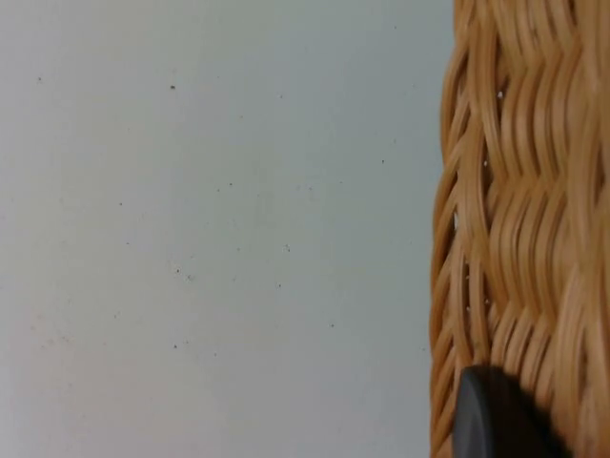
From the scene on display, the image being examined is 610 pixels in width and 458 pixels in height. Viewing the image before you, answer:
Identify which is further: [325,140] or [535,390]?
[325,140]

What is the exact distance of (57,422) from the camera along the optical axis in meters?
0.235

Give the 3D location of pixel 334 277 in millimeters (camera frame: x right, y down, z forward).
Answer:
(12, 17, 266)

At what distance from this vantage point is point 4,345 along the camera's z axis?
228mm

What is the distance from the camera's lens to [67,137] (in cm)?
22.9

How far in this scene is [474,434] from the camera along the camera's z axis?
0.329ft

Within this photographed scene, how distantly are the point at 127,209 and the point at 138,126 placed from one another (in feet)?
0.110

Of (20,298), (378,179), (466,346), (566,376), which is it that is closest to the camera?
(566,376)

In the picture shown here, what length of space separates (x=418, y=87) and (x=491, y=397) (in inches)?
7.74

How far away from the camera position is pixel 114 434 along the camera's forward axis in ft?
0.796

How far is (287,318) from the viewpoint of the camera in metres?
0.262

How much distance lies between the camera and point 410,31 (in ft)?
0.866

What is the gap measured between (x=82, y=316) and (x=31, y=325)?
0.019m

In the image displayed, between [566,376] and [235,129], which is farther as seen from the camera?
[235,129]

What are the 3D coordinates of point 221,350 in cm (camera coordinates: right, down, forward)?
(-3.8, 4.8, 25.4)

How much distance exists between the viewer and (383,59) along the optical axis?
0.862 feet

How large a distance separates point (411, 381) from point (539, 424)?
0.645ft

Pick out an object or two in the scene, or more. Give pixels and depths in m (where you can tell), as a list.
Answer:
- bare table (211,230): 0.248 m
- basket (519,219)
